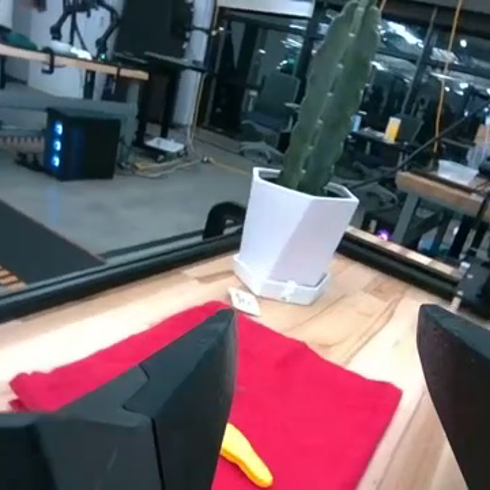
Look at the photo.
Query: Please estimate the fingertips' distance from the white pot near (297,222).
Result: Around 0.408 m to the white pot.
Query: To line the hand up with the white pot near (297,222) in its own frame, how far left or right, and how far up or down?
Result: The gripper should go 0.003 m to the right and 0.091 m down.
